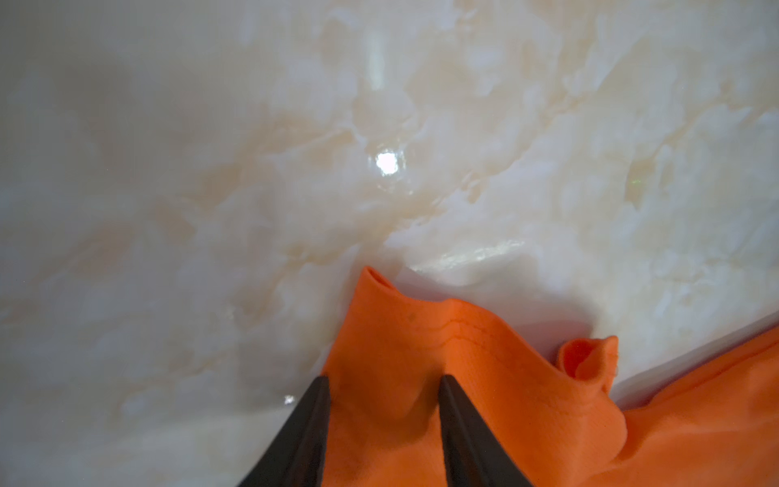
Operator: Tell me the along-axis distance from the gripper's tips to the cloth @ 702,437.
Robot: The cloth @ 702,437: 2.2 cm.
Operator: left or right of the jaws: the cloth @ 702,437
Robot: My answer: right.
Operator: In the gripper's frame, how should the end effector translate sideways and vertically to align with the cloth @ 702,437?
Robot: Move the gripper 16.9 cm to the right and 6.7 cm down.
